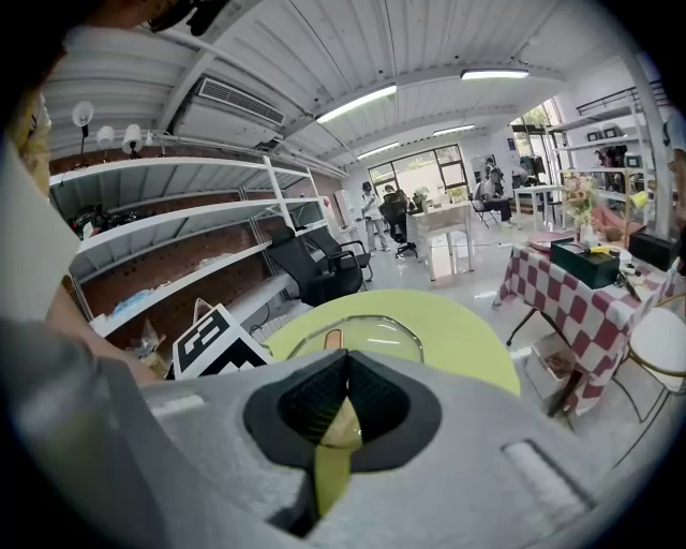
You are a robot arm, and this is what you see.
The lid at (x=369, y=335) is at a depth of 1.2 feet.
In camera coordinates, the point at (x=297, y=147) has a depth of 9.9 feet.
Between the point at (x=363, y=125) and the point at (x=302, y=276), the lens is nearest to the point at (x=302, y=276).
Along the camera's viewing axis, the point at (x=458, y=262) is 6.6 feet out.
As the crow flies, the lid at (x=369, y=335) to the point at (x=467, y=150) is 21.6 feet.
The point at (x=426, y=339) lies at roughly 1.0 feet from the camera.
Between the point at (x=447, y=286) and the point at (x=467, y=150), the greater distance from the camera belongs to the point at (x=467, y=150).
